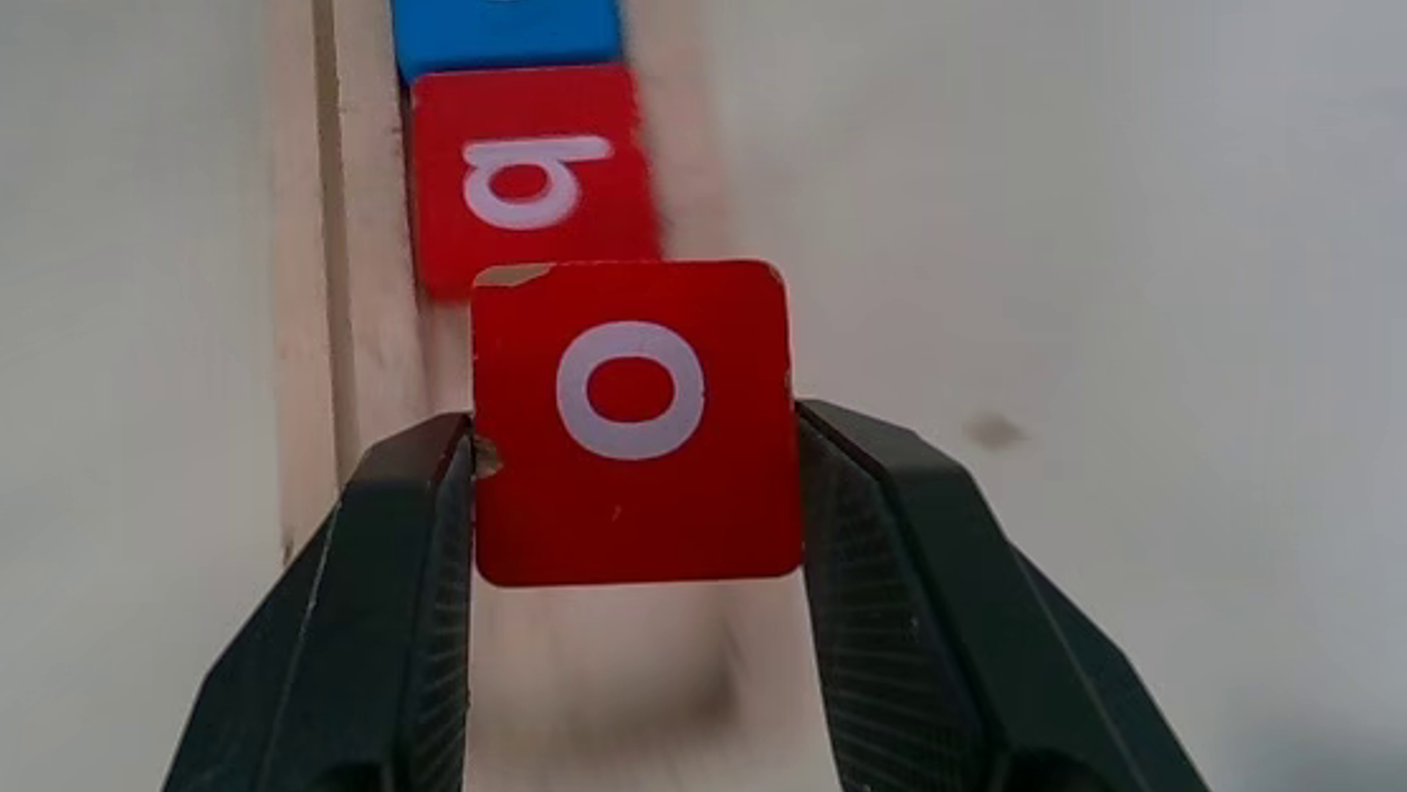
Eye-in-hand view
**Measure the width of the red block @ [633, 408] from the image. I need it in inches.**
1.2

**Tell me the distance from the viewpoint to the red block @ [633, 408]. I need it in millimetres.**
96

